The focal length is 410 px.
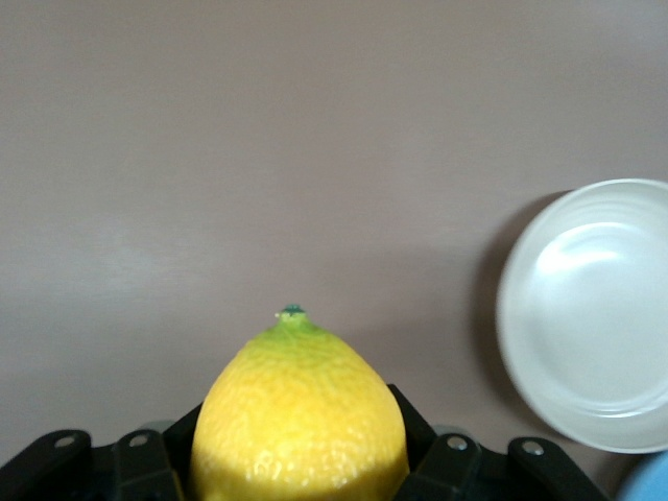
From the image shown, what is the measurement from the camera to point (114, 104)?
0.948 ft

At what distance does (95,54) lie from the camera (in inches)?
11.36

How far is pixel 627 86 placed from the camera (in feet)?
1.037

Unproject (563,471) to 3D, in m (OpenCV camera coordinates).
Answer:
(0.054, 0.052, 0.096)

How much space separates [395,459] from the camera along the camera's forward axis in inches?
3.94

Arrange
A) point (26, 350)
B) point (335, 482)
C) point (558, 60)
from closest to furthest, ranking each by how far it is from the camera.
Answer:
point (335, 482) → point (26, 350) → point (558, 60)

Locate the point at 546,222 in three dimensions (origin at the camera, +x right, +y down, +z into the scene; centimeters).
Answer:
(15.2, -2.3, 29.2)

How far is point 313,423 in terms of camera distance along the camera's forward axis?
9.3cm

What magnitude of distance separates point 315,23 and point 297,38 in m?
0.018

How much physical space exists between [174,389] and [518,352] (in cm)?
24.8

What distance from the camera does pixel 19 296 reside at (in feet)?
0.925

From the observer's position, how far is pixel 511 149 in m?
0.309

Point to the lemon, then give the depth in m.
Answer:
[301,418], 0.094 m

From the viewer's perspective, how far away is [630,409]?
0.299 m

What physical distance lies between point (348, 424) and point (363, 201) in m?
0.220

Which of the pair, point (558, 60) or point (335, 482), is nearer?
point (335, 482)

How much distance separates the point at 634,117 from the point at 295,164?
0.268 meters
